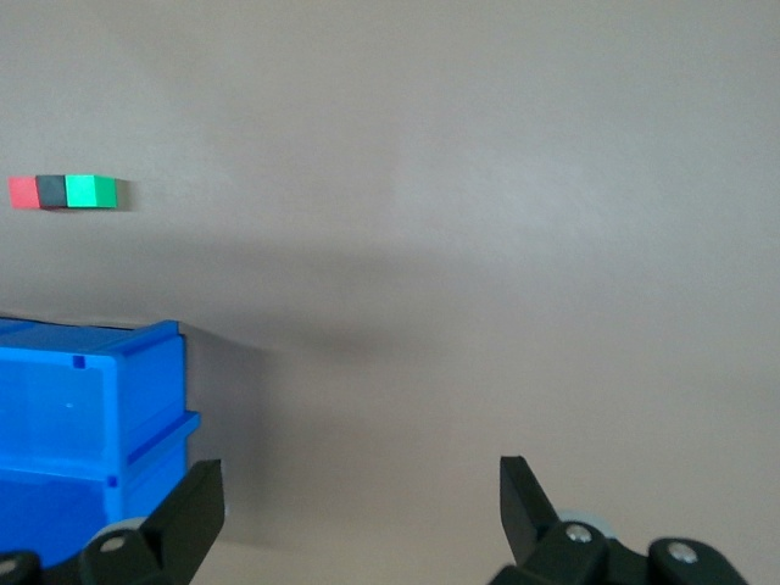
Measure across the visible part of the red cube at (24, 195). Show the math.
Real size ~ 3.4 cm
Opposite edges: (23, 177), (25, 208)
Apparent size = sqrt((25 - 23)**2 + (208 - 177)**2) = 31 px
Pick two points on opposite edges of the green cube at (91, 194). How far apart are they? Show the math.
Real size ~ 3.5 cm
Opposite edges: (91, 176), (91, 207)
Apparent size = 207 - 176 = 31 px
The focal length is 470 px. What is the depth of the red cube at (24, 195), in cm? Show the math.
Distance = focal length * real size / apparent size = 470 * 3.4 / 31 = 51.5 cm
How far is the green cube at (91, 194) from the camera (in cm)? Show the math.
Distance = focal length * real size / apparent size = 470 * 3.5 / 31 = 53.1 cm
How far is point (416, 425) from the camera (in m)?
0.56
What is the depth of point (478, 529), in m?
0.57
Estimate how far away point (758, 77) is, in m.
0.45
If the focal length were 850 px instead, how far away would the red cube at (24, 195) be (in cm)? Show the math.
Distance = focal length * real size / apparent size = 850 * 3.4 / 31 = 93.2 cm
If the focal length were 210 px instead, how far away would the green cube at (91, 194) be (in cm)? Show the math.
Distance = focal length * real size / apparent size = 210 * 3.5 / 31 = 23.7 cm
